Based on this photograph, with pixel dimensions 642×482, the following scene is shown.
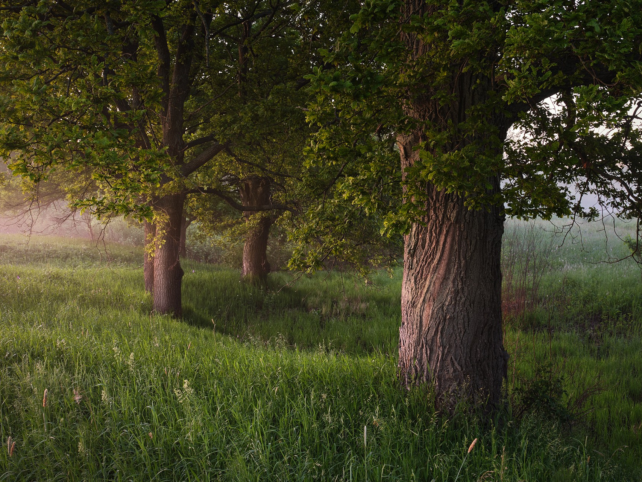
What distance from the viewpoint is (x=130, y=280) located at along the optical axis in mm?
12537

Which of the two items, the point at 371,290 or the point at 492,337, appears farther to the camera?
the point at 371,290

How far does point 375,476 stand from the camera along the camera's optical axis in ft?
9.25

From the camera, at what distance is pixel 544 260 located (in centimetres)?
1403

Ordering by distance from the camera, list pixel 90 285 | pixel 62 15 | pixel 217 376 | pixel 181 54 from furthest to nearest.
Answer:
pixel 90 285
pixel 181 54
pixel 62 15
pixel 217 376

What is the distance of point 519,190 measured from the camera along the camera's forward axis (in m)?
3.36

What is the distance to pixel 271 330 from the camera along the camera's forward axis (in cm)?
978

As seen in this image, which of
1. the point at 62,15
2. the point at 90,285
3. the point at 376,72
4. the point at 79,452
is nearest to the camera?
the point at 79,452

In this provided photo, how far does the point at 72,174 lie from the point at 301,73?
28.4ft

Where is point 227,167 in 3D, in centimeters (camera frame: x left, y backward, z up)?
(277, -1144, 217)

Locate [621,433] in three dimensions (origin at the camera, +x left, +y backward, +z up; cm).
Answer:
(-418, -535, -267)

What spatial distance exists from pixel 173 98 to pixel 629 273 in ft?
53.2

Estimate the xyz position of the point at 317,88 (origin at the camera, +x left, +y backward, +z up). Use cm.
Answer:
(3, -324, 128)

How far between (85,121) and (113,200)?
167 centimetres

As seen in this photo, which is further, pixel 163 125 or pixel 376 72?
pixel 163 125

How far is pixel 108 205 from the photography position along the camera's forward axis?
512 cm

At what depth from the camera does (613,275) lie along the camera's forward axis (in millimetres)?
13891

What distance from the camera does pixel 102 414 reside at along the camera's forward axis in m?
3.34

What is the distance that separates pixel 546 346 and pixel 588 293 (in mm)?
5070

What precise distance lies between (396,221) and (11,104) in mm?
4641

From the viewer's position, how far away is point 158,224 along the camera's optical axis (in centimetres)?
873

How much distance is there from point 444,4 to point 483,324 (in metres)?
3.28
